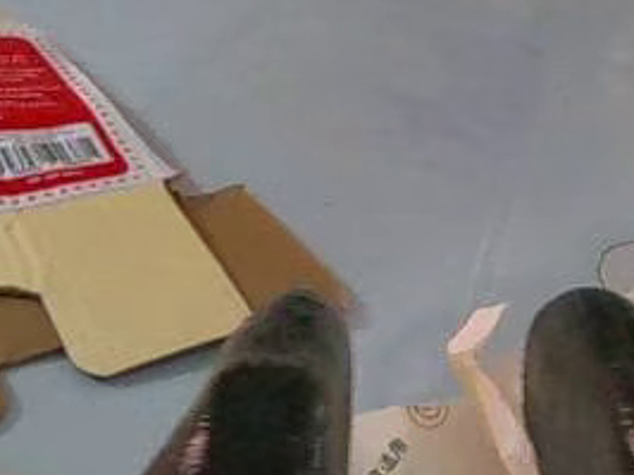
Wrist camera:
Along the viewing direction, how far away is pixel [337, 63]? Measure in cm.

36.2 centimeters.

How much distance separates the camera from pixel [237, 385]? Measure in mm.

77 millimeters.

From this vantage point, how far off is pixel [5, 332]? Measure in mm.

205 millimeters.

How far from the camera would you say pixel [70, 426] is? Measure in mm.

189 millimeters.

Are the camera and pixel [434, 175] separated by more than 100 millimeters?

Yep.

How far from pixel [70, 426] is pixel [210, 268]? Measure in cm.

5.9 centimeters.

